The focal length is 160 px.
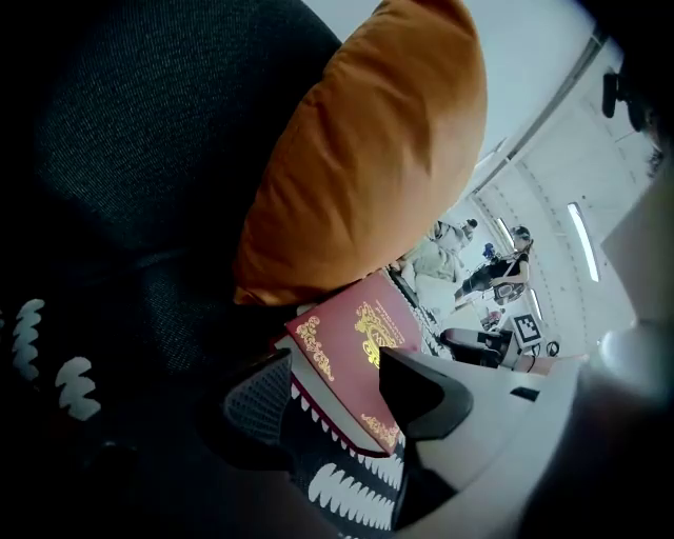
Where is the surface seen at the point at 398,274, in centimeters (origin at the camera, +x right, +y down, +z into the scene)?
(21.7, 0.7, 53.9)

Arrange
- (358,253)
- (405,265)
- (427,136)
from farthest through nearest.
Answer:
(405,265), (358,253), (427,136)

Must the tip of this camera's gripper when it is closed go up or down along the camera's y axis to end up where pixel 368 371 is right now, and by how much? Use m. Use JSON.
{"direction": "down", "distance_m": 0.059}

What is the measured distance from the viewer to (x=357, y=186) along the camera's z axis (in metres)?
0.098

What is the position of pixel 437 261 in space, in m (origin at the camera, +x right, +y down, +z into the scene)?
(0.395, -0.042, 0.563)

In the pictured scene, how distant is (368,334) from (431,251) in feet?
1.704

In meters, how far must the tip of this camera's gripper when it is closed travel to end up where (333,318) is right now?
0.066

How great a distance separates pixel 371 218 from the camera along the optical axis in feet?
0.401

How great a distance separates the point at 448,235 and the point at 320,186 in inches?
27.82

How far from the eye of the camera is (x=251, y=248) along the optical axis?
0.127 meters

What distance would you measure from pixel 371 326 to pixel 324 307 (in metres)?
0.072

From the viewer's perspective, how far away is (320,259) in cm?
13.8

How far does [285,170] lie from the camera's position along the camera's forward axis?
0.094 meters

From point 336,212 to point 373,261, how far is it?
100mm

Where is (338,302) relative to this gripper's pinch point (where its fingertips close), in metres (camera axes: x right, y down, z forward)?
(-0.006, -0.016, 0.081)

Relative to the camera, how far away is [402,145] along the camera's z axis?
83 millimetres

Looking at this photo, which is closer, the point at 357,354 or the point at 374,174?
the point at 374,174

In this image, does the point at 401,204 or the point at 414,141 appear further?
the point at 401,204

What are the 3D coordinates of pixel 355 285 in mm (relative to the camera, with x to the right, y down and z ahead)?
(27, 20, 226)

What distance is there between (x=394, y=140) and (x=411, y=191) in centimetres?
4.6

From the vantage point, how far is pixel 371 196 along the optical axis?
0.106 m

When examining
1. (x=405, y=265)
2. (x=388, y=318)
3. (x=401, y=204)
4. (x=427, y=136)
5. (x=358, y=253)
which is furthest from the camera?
(x=405, y=265)

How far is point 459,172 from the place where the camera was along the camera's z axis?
0.446ft

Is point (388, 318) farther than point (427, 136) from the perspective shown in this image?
Yes

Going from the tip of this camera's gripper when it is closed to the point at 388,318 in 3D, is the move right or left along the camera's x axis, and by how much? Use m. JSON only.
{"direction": "right", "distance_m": 0.070}

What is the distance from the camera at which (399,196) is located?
114 millimetres

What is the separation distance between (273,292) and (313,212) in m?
0.096
